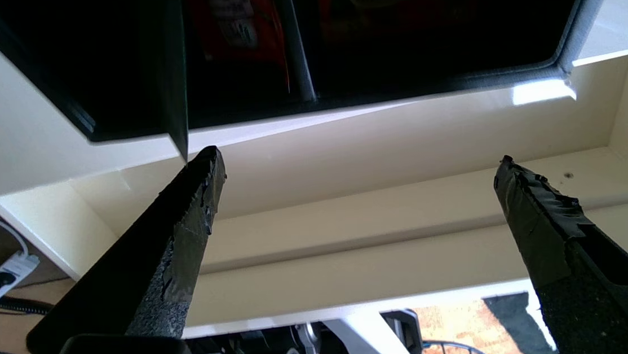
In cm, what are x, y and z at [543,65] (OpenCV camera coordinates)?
(6.6, -3.2, 10.2)

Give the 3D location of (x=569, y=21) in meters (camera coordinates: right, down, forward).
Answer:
(0.067, -0.041, 0.093)

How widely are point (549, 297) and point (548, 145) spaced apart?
28.2 cm

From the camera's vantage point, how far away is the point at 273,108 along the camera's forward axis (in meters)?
0.121

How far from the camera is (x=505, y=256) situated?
0.922 ft

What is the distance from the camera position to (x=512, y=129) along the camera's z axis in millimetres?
316

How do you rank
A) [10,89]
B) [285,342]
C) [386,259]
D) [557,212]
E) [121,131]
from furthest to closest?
[285,342] → [386,259] → [10,89] → [121,131] → [557,212]

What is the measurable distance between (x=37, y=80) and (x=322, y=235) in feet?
0.862

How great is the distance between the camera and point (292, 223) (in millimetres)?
362

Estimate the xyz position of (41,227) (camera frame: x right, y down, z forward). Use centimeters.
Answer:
(-26.3, 4.9, 35.8)

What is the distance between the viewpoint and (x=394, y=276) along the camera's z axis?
0.297 m

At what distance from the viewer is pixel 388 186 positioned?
361mm

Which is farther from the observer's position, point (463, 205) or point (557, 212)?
point (463, 205)

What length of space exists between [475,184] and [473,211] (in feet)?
0.107

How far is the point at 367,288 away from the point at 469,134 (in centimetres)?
16.4

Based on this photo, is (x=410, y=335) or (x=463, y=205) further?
(x=410, y=335)

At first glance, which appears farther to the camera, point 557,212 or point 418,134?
point 418,134

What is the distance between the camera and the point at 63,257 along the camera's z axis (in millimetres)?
378

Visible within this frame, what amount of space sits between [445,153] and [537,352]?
0.963m

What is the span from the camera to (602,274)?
78 millimetres

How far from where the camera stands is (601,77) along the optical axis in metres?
0.281

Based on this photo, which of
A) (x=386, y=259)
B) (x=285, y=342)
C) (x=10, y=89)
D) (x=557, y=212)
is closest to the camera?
(x=557, y=212)

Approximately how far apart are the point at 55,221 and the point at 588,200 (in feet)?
1.628
